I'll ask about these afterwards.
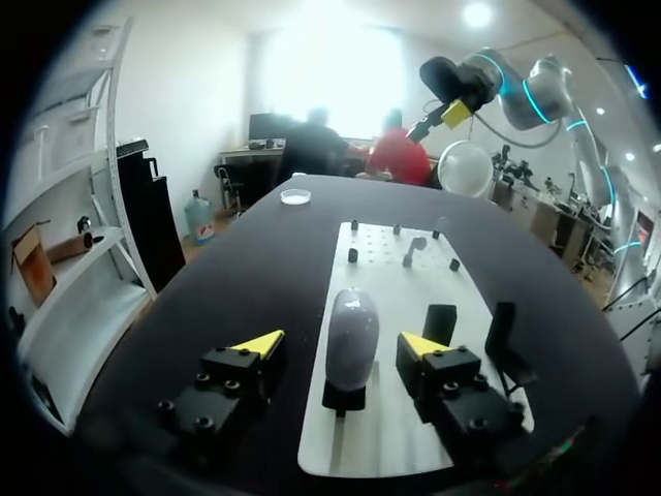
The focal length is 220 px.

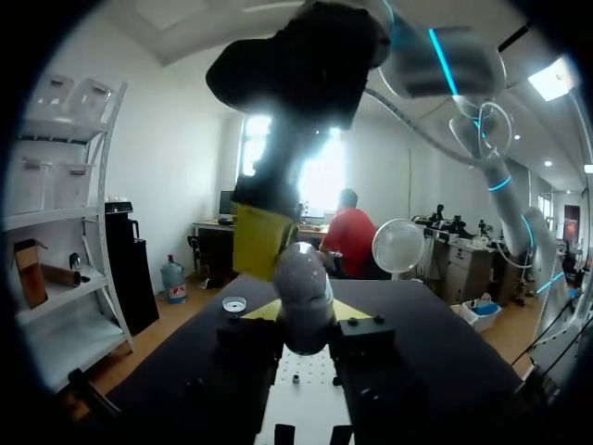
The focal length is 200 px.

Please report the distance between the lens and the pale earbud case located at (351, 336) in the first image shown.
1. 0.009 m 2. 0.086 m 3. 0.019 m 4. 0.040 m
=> 2. 0.086 m
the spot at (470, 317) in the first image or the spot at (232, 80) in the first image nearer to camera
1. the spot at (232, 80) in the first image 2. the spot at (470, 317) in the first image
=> 2. the spot at (470, 317) in the first image
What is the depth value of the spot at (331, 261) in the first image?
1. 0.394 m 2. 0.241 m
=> 2. 0.241 m
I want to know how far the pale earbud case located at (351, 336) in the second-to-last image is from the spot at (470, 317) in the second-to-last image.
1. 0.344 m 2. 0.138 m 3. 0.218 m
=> 2. 0.138 m
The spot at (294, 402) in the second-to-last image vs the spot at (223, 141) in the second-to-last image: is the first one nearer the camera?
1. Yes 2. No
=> 1. Yes
